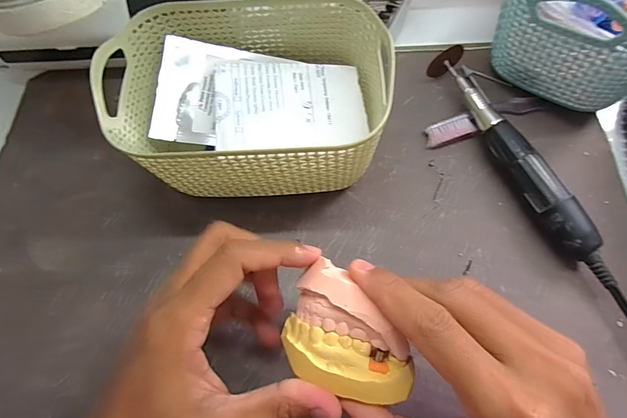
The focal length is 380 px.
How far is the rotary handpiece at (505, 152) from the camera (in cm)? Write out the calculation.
Edge pixels: (440, 54), (592, 258)
Actual size ≈ 18.9 cm
Size in the image = √((592 - 440)² + (258 - 54)²) = 254 px
Distance = focal length · actual size / size in the image = 380 · 18.9 / 254 = 28.3 cm
